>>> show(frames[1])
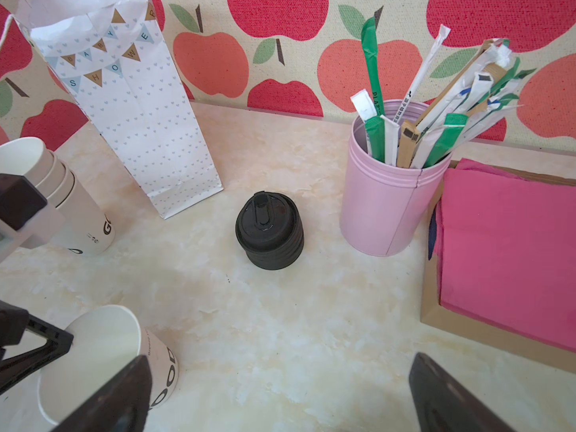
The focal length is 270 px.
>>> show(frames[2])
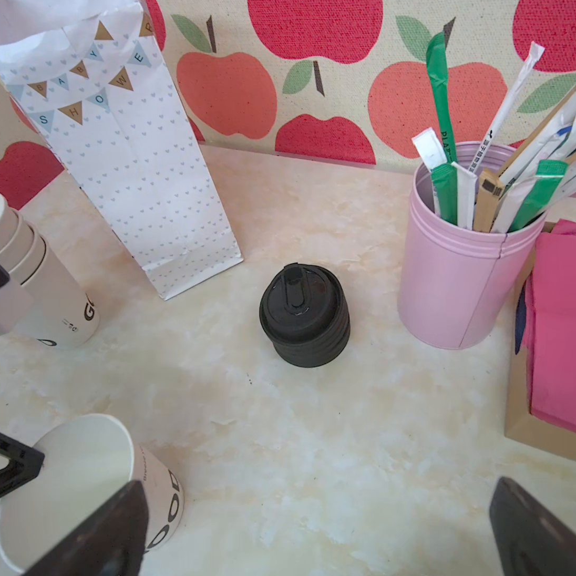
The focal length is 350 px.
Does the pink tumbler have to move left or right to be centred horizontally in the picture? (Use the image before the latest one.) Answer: Left
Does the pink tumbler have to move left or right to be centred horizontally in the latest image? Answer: Left
